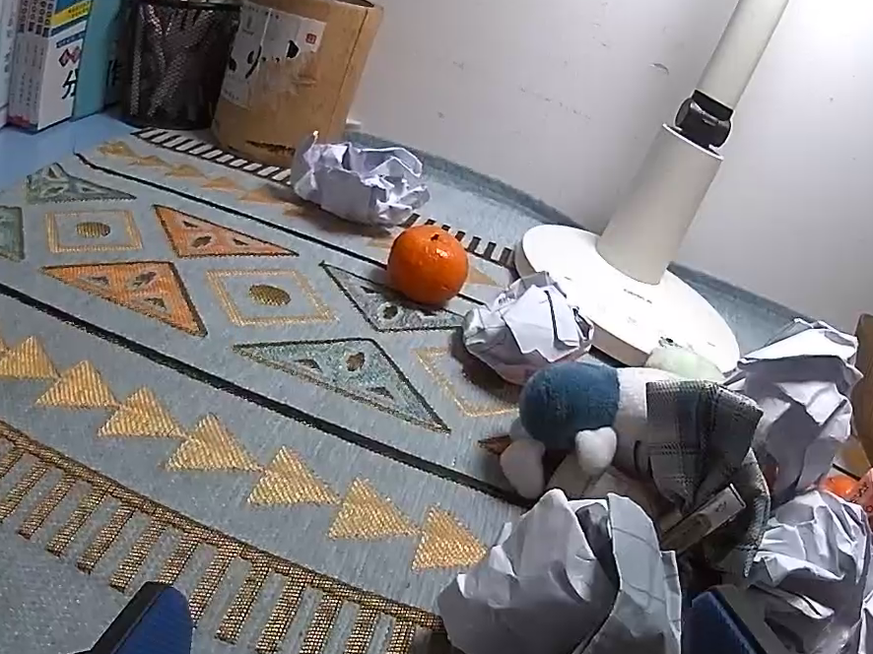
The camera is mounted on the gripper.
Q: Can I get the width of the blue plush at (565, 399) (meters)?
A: 0.033 meters.
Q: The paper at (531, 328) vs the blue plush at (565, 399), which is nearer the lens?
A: The blue plush.
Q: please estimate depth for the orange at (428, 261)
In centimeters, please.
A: 27.3 centimeters.
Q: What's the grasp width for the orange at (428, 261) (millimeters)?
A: 38 millimeters.
